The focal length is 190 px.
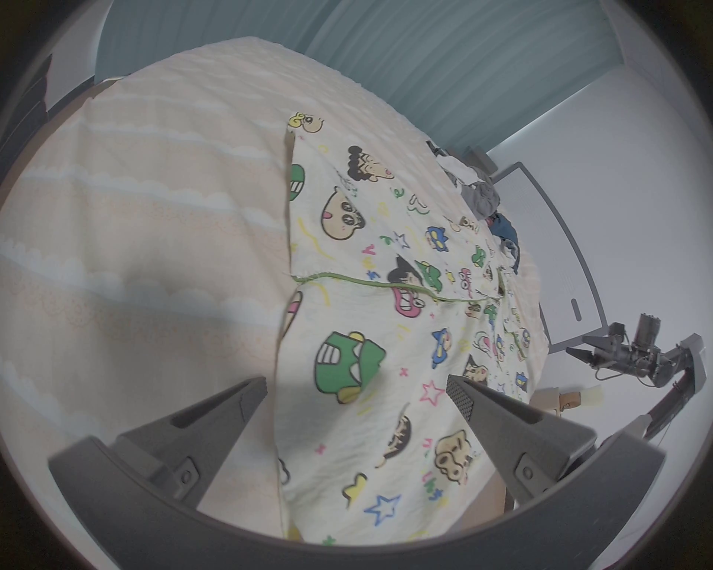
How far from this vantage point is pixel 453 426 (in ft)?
0.472

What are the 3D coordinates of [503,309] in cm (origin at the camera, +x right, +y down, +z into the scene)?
(34.0, 5.8, 37.3)

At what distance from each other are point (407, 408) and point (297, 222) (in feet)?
0.547

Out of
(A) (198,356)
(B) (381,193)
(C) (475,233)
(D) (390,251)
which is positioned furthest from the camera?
(C) (475,233)

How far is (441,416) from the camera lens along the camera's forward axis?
0.143m

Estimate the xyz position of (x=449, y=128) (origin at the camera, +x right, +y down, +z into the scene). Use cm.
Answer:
(76.0, -127.4, 120.1)

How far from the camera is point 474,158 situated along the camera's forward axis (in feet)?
4.709

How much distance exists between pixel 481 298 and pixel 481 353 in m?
0.107

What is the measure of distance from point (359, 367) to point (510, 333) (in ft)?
1.335

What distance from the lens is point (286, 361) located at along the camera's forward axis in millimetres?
99

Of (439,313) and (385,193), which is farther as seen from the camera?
(385,193)

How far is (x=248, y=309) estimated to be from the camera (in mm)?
103

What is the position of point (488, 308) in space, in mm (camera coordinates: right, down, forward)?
(229, 42, 290)

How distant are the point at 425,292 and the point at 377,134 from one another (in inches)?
16.26

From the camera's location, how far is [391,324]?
14.1 centimetres

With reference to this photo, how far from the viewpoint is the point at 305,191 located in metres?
0.147

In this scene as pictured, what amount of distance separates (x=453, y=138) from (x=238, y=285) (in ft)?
6.536

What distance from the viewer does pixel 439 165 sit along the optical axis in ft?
2.079

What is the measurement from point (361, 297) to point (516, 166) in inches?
79.04

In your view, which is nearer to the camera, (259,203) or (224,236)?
(224,236)

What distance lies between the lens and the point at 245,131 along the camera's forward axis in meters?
0.155

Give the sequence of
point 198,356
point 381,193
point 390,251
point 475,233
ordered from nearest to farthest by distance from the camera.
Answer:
point 198,356 → point 390,251 → point 381,193 → point 475,233
